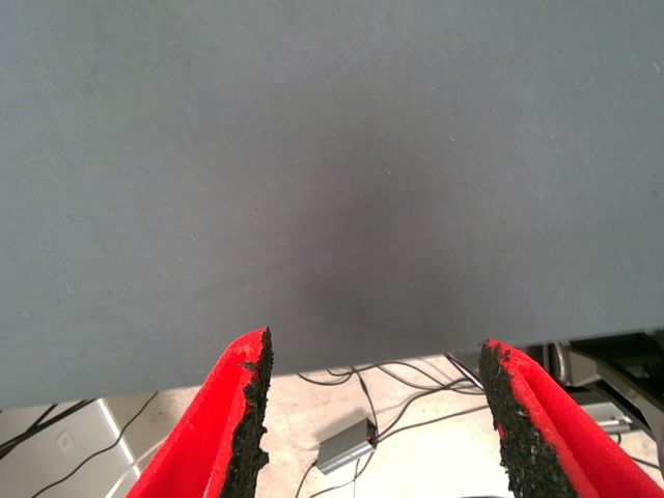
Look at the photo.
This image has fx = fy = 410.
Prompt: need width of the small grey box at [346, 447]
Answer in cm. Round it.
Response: 11 centimeters

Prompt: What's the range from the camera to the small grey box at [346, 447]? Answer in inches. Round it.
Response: 55 inches

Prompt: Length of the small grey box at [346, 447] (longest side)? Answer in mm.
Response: 251 millimeters

